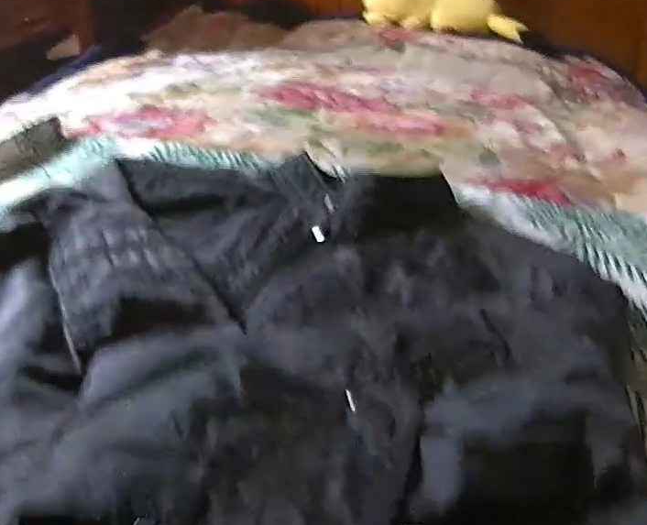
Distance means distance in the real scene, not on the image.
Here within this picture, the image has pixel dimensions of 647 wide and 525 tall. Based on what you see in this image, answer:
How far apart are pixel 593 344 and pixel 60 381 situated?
0.975 ft

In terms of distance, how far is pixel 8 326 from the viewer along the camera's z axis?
0.306 m

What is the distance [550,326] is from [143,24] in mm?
1417

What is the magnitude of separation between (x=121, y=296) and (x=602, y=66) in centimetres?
149.8

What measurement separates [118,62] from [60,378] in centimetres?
109.8

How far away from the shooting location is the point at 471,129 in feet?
2.758

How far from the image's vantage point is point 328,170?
612 millimetres

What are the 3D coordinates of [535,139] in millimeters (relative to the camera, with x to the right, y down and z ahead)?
(319, -197, 804)

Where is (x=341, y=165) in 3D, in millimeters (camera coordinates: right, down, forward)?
(21, -110, 632)

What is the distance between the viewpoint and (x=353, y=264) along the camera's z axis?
39.9cm

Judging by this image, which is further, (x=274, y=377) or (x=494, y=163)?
(x=494, y=163)

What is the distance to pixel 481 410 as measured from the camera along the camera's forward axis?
248 mm

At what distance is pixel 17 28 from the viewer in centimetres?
144.5

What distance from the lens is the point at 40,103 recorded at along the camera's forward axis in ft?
3.034

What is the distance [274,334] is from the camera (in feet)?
1.062

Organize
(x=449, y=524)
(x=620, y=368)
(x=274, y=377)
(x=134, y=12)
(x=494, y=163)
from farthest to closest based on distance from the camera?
(x=134, y=12), (x=494, y=163), (x=620, y=368), (x=274, y=377), (x=449, y=524)

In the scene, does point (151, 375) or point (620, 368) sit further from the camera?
point (620, 368)

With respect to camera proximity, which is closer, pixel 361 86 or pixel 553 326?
pixel 553 326

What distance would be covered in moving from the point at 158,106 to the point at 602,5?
54.39 inches

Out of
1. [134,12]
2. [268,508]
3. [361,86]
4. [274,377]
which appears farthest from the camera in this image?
[134,12]

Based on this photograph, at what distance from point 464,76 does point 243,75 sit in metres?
0.498

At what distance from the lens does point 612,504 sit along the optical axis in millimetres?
217

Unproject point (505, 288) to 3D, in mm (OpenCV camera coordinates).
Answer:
(128, 14, 386)
